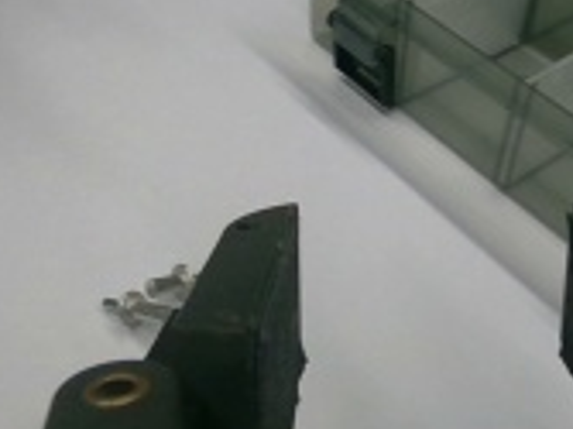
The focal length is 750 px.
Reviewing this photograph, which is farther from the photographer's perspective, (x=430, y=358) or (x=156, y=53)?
(x=156, y=53)

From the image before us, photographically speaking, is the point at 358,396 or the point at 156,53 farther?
the point at 156,53

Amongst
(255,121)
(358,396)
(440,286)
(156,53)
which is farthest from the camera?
(156,53)

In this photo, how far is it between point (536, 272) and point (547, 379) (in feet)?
0.110

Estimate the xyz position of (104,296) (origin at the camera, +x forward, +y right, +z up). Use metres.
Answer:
(0.199, -0.046, -0.021)

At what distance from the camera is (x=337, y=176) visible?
226 mm

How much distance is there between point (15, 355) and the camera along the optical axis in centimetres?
18.7

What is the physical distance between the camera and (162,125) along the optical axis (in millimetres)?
243

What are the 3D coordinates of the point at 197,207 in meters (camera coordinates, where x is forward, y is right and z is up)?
(0.219, -0.025, 0.002)

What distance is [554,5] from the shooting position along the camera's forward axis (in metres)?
0.248

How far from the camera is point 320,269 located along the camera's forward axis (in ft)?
0.664

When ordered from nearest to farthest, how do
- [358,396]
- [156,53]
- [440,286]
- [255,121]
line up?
[358,396] < [440,286] < [255,121] < [156,53]

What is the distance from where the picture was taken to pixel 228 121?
0.798 feet

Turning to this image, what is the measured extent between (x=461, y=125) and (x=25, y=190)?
0.422 feet

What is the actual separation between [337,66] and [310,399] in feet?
0.394

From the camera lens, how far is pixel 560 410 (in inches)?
6.77

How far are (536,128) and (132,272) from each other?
0.374 feet

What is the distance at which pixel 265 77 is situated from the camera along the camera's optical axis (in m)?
0.259

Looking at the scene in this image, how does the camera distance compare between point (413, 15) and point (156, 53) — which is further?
point (156, 53)

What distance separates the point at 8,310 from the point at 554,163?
14.6 cm

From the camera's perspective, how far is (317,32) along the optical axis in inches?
10.56

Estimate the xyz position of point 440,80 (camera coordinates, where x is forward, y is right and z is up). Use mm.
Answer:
(217, 46, 40)

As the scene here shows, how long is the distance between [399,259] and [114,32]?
0.141m
